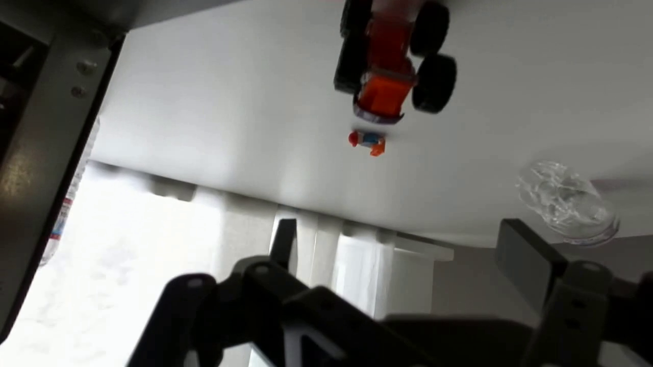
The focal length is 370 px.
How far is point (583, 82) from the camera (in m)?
0.235
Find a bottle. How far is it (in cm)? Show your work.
Pixel: (561, 195)
Edge pixels: (547, 224), (588, 181)
Span in the image = sqrt((588 - 547)^2 + (224 - 181)^2) = 59 px
Physical span: about 5.6 cm
Distance = focal length * physical span / span in the image = 370 * 5.6 / 59 = 35.1 cm
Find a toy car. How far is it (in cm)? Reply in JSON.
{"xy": [375, 55], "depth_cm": 16.9}
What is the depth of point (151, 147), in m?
0.501
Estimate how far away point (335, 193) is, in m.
0.611
